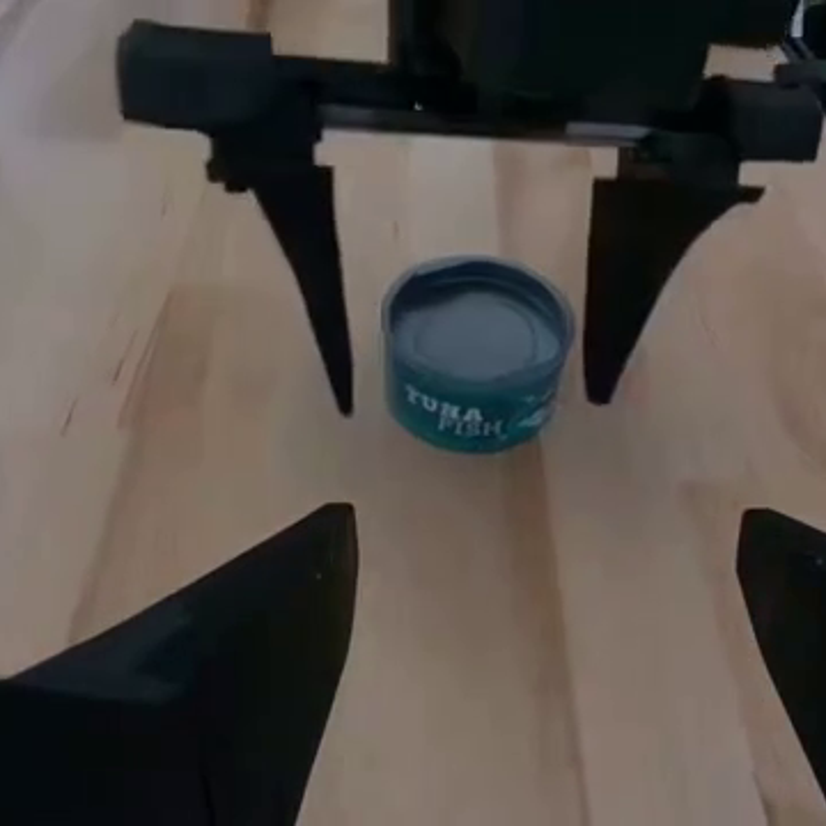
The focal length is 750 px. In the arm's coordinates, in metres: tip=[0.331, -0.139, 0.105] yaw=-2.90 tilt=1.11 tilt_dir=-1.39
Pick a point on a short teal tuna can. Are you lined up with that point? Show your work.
Short teal tuna can: at (478, 356)
Going straight down, the gripper lands at: (486, 800)
Gap right in the image ≈ -0.008 m
Gap up in the image ≈ 0.121 m
Image right, in the arm's axes = (cos(yaw), sin(yaw)) = (cos(-2.90), sin(-2.90)) = (-0.971, -0.239)
Image up, in the arm's axes = (-sin(yaw), cos(yaw)) = (0.239, -0.971)
Move = gap right × image right + gap up × image up = -0.008 × (-0.971, -0.239) + 0.121 × (0.239, -0.971) = (0.037, -0.116) m
New position = tip + move = (0.331, -0.139) + (0.037, -0.116) = (0.368, -0.255) m
Length of the move = √(0.037² + (-0.116)²) = 0.122 m
Lined up (within 0.02 m)? 0.122 ≥ 0.02, so no
